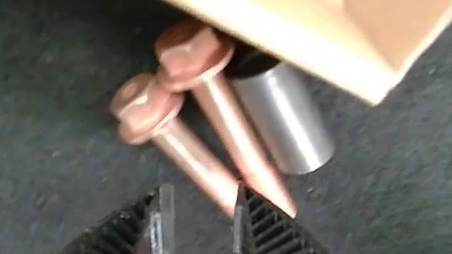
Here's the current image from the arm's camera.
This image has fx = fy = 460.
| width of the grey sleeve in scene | 1.6 cm |
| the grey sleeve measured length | 3.6 cm |
